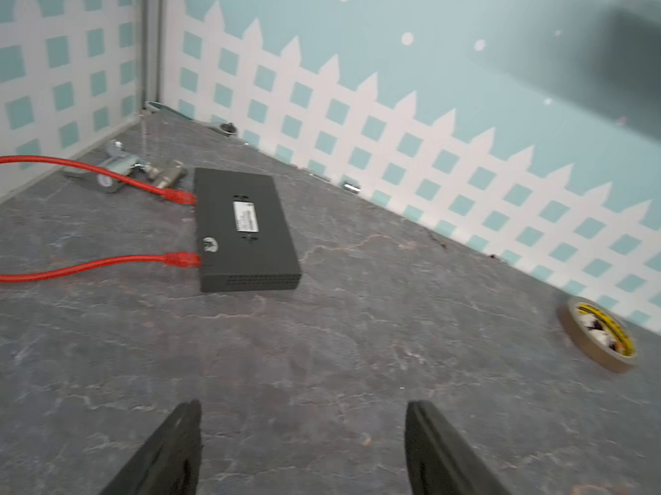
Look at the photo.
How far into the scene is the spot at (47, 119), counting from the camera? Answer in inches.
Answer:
13.8
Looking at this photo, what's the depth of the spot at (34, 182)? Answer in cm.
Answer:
32.1
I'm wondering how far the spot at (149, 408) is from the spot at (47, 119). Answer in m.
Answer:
0.338
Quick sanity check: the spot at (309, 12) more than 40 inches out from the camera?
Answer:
No
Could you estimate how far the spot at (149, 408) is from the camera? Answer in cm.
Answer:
23.2
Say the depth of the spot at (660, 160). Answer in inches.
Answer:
19.1
